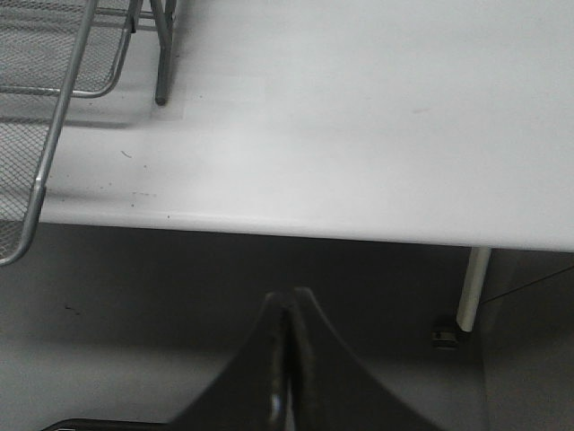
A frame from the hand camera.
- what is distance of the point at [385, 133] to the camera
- 16.1 in
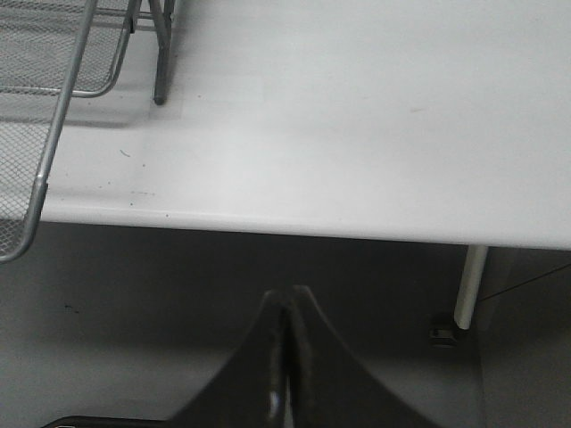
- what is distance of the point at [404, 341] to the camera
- 39.2 in
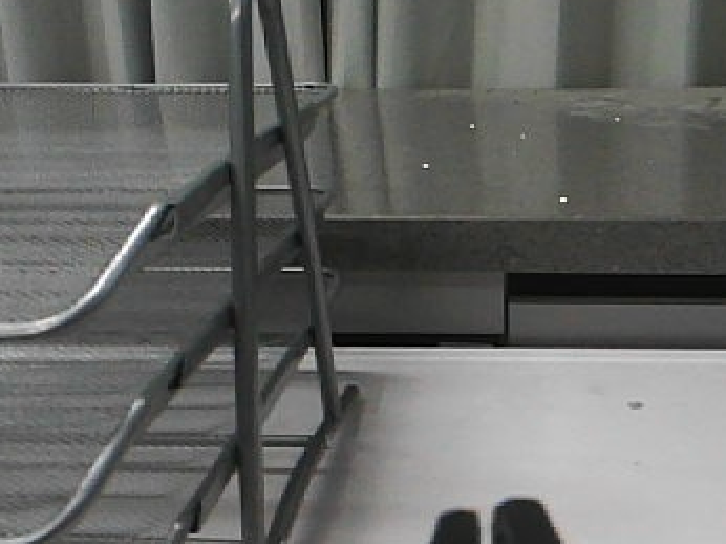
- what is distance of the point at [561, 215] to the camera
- 26.8 in
